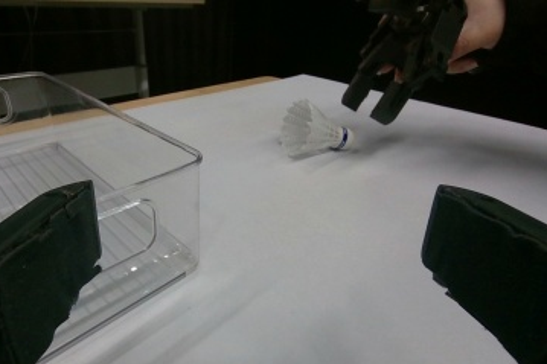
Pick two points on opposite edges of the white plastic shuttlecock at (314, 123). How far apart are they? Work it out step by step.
Physical span ≈ 5.0 cm
Edges: (312, 104), (318, 149)
Apparent span = √((318 − 312)² + (149 − 104)²) = 45 px
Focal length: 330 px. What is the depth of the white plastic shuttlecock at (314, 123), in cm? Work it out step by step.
Distance = focal length × physical span ÷ apparent span = 330 × 5.0 ÷ 45 = 36.7 cm
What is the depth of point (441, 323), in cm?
18.5
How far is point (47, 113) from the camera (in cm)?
34.9
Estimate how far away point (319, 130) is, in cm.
35.2
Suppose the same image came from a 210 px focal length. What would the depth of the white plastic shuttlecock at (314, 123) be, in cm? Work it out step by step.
Distance = focal length × physical span ÷ apparent span = 210 × 5.0 ÷ 45 = 23.3 cm
